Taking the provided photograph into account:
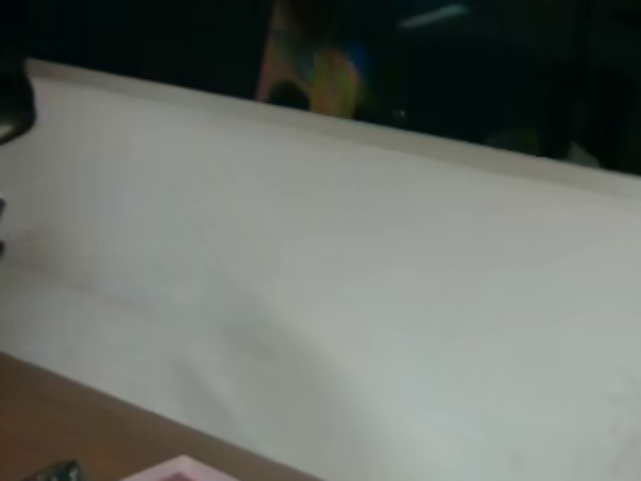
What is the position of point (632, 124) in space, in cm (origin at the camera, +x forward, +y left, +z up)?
(57.6, -29.4, 11.0)

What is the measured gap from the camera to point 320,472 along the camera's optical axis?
713 mm

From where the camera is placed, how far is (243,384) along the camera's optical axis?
0.757 m

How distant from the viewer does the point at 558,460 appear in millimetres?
595

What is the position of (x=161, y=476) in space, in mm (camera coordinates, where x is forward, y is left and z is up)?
(481, 113, -171)

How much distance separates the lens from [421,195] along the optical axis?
25.80 inches

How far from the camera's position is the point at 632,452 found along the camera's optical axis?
1.853 feet

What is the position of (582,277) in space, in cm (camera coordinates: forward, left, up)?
(58.5, -24.9, -3.5)

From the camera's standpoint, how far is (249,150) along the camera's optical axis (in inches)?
29.42

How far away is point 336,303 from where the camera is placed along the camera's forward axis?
0.700 meters

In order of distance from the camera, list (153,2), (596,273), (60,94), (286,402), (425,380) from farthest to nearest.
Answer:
(60,94) > (153,2) > (286,402) > (425,380) > (596,273)

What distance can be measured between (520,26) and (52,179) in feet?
2.012

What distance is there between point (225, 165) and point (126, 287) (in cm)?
20.5

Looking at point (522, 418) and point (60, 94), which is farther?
point (60, 94)

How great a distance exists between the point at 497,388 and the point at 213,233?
367 millimetres

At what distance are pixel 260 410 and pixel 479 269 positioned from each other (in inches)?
11.94

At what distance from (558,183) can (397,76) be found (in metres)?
0.205

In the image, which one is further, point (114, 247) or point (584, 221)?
point (114, 247)

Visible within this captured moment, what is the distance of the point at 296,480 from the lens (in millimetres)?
699

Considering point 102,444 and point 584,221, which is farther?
point 102,444

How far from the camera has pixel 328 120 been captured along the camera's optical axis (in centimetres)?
70.3

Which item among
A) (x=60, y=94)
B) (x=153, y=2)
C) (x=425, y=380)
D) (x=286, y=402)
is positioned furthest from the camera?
(x=60, y=94)

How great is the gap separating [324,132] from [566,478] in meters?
0.432
